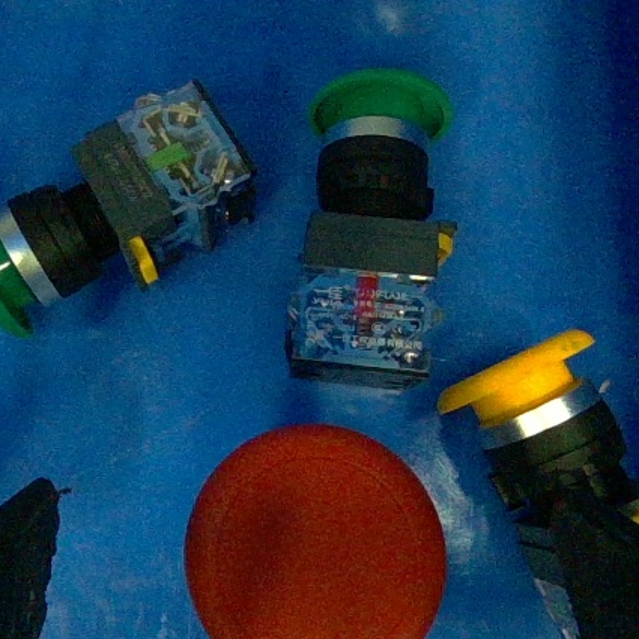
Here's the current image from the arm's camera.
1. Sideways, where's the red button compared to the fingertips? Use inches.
right 0.1
